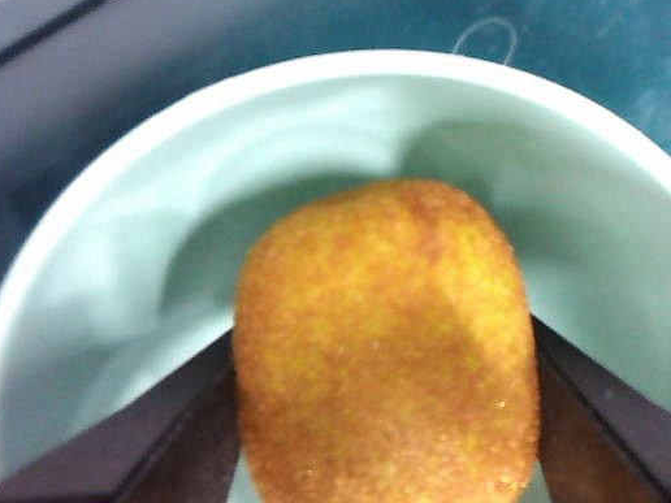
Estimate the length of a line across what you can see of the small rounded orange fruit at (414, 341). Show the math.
Physical size ≈ 5.1 cm
Opposite edges: (233, 341), (533, 341)
Size in the image = 533 - 233 = 300 px
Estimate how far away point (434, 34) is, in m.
0.14
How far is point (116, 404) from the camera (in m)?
0.11
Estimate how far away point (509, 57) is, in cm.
13.9
